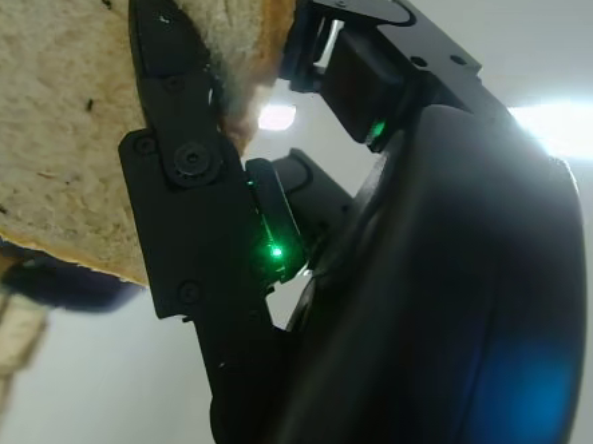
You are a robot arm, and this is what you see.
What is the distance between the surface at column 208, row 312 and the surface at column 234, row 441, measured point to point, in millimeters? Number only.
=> 22
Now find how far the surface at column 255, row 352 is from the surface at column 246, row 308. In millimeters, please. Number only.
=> 8
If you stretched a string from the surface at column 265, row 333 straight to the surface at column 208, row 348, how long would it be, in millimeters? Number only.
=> 10
